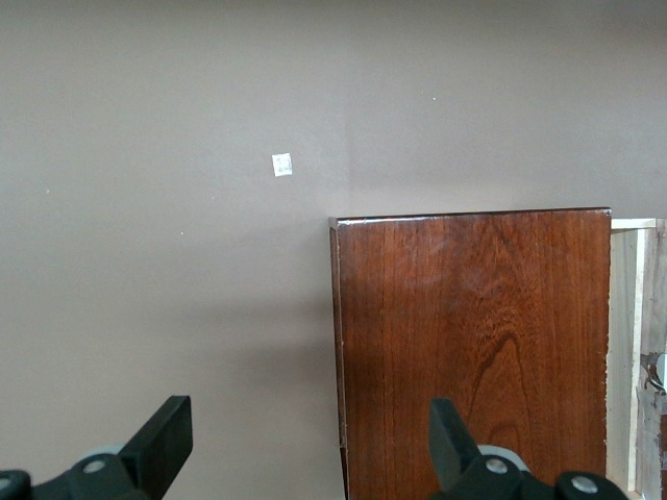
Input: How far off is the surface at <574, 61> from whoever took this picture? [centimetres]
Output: 56.6
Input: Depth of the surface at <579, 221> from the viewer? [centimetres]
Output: 37.0
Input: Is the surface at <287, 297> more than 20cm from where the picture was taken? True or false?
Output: true
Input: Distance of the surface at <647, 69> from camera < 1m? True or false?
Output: true
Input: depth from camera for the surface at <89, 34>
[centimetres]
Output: 52.2
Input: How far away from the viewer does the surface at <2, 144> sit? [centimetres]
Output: 52.7
